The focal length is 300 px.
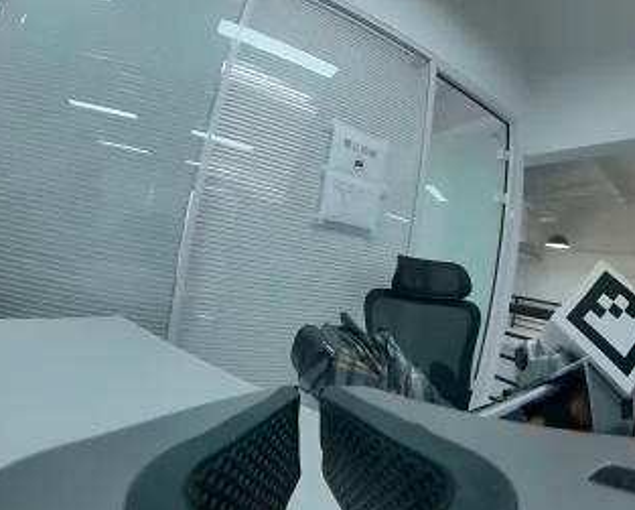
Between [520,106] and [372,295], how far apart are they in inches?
86.12

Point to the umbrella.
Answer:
(351, 356)

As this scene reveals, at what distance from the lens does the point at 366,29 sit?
1387 mm

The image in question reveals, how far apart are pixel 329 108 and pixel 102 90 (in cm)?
95.6

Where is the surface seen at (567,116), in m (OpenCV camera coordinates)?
(1.890, -1.013, 1.828)

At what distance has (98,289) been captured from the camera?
958 millimetres

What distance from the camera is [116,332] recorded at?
2.571 ft

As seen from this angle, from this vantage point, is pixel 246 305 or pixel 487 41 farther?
pixel 487 41

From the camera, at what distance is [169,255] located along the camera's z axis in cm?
106.9

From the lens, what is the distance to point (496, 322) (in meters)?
2.055

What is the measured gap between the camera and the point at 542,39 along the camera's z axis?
80.10 inches

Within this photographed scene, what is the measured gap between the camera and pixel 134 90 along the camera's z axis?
950 millimetres

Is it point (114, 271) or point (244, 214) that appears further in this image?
point (244, 214)

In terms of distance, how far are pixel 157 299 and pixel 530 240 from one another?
14.095 feet

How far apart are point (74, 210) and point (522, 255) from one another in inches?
185.18

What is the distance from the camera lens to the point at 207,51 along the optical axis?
41.50 inches

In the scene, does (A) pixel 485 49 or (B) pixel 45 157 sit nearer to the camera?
(B) pixel 45 157

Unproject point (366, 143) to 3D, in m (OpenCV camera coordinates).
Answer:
(0.240, -0.542, 1.425)
